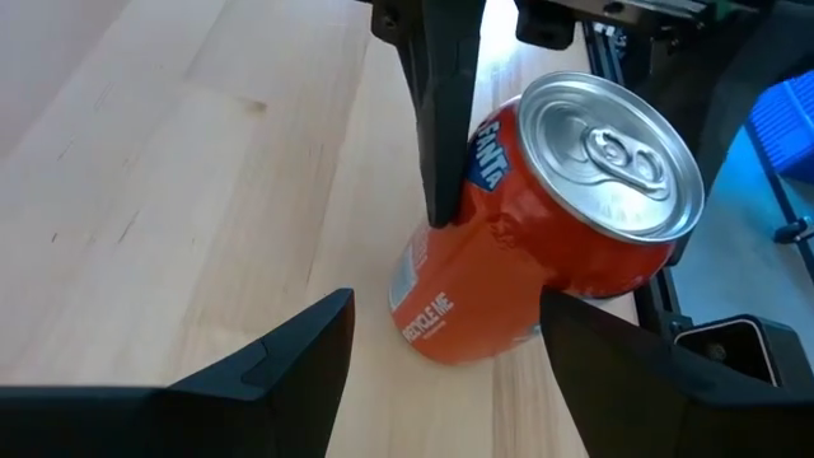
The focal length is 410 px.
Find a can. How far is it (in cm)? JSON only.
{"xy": [583, 191], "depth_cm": 9.7}
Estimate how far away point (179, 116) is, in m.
0.217
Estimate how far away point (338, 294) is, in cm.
10.1
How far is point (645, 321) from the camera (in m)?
0.243
